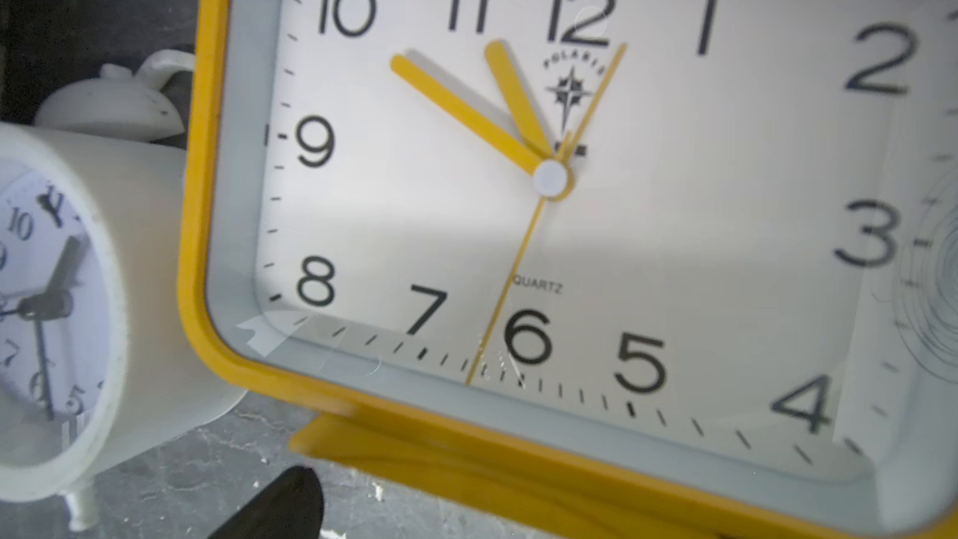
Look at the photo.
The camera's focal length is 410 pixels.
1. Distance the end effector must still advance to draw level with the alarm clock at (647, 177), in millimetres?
20 mm
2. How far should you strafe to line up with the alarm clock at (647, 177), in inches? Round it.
Right 1 in
